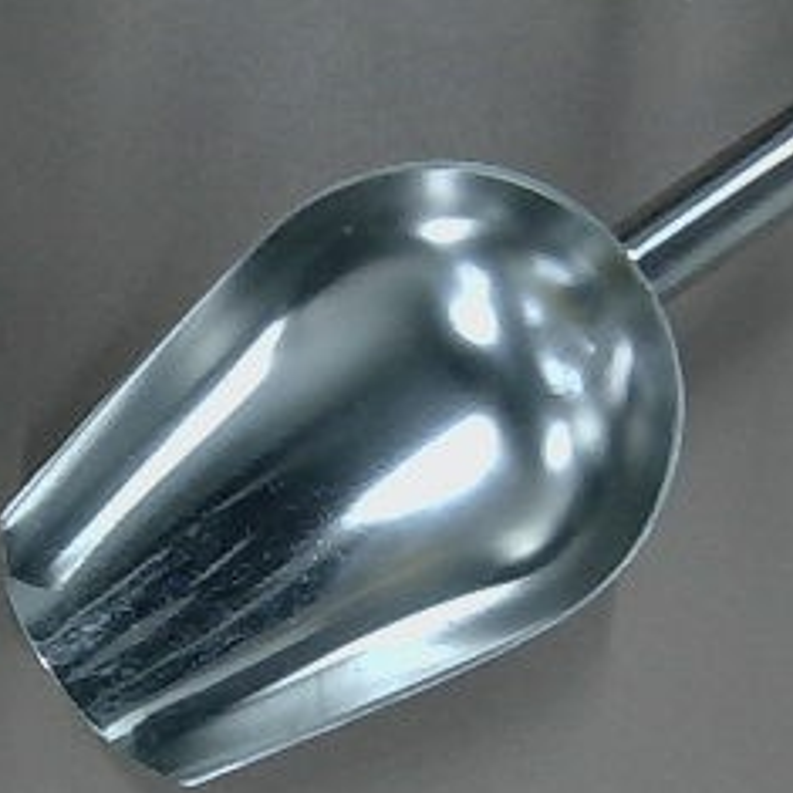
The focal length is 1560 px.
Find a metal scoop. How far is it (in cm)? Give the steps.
Location: (349, 514)
Endpoints: (391, 170), (677, 456)
Span in the image = √((677 − 391)² + (456 − 170)²) = 404 px
Physical span ≈ 8.0 cm
Depth = focal length × physical span / span in the image = 1560 × 8.0 / 404 = 30.9 cm
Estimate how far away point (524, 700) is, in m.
0.351
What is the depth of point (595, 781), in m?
0.352
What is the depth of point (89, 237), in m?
0.347
